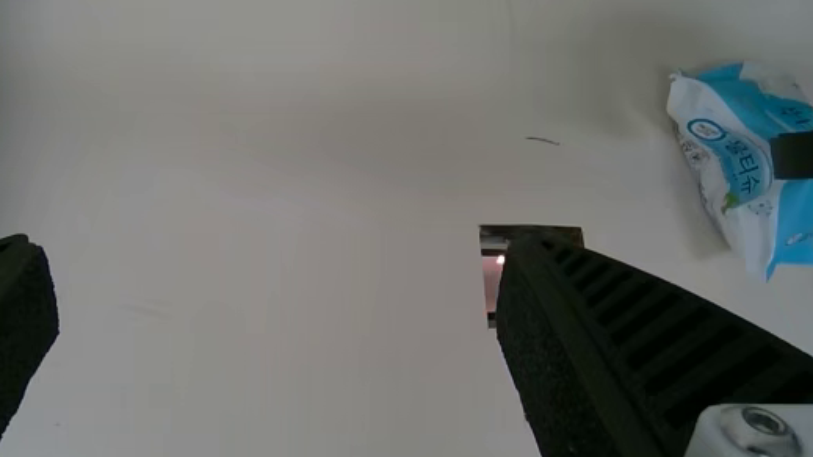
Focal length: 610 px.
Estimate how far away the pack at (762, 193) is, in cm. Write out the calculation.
Real size ≈ 13.5 cm
Endpoints: (731, 62), (780, 265)
Apparent size = √((780 - 731)² + (265 - 62)²) = 209 px
Depth = focal length · real size / apparent size = 610 · 13.5 / 209 = 39.4 cm
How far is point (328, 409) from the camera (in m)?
0.318
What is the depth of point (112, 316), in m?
0.307
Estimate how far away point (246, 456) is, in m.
0.304
